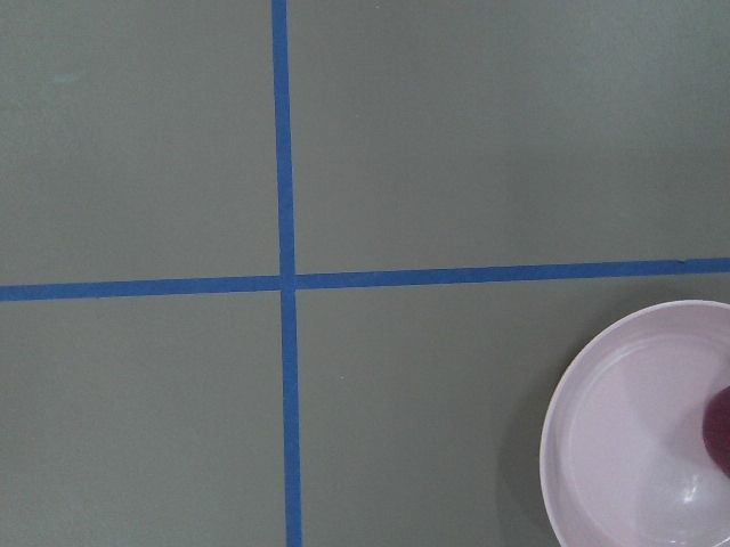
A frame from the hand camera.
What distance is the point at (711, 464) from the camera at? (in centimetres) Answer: approximately 34.8 cm
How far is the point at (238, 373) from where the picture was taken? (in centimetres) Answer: approximately 34.7 cm
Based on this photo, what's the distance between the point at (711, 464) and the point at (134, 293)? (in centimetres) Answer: approximately 39.7 cm
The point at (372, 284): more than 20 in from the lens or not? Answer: no
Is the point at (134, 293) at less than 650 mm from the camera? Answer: yes
